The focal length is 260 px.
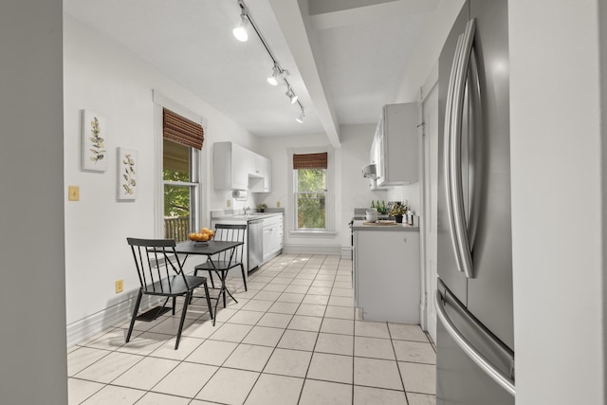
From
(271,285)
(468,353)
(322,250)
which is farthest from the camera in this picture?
(322,250)

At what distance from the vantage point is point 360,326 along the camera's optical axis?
249cm

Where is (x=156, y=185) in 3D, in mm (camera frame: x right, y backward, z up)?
(-1738, -3109, 201)

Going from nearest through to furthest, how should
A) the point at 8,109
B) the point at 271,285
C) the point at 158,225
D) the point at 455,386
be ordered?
the point at 8,109
the point at 455,386
the point at 158,225
the point at 271,285

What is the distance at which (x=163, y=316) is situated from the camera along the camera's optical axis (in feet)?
8.96

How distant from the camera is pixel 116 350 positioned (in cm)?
210

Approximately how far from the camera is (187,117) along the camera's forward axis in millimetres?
3625

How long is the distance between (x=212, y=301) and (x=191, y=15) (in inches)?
113

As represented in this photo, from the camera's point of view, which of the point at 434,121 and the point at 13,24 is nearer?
the point at 13,24

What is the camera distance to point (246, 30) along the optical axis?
2078mm

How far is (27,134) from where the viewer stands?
41 cm

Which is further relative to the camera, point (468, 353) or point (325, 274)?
point (325, 274)

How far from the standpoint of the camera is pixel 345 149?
5.65 m

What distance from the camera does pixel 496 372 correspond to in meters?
0.57

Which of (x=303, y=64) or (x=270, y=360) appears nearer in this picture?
(x=270, y=360)

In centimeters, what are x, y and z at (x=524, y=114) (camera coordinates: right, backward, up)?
(35, -41, 14)

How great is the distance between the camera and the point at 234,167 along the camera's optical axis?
4.40 m

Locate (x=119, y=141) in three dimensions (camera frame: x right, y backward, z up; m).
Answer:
(-1.84, -2.62, 0.60)

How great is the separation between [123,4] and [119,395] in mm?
2794

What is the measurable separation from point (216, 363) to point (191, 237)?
1.38 meters

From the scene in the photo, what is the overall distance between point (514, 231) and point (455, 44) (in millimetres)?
715

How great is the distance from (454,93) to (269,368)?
196cm

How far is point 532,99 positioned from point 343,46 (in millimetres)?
2691
